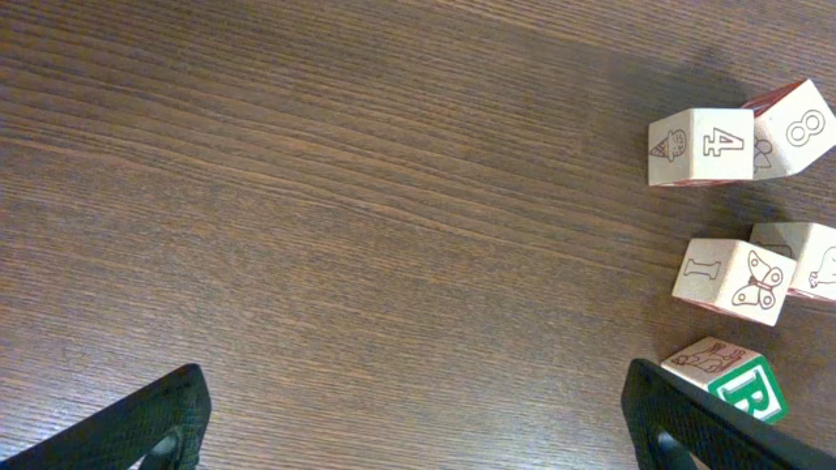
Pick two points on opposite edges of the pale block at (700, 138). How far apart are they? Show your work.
True span ≈ 3.2 cm
Edges: (700, 109), (700, 184)
Span in pixels = 184 - 109 = 75 px
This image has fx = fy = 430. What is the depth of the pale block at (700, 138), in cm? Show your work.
Distance from the camera = focal length * true span / span in pixels = 430 * 3.2 / 75 = 18.3 cm
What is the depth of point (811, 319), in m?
0.217
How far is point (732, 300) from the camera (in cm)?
18.0
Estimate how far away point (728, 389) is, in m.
0.180
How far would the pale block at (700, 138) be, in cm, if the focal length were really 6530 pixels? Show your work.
Distance from the camera = focal length * true span / span in pixels = 6530 * 3.2 / 75 = 278.6 cm
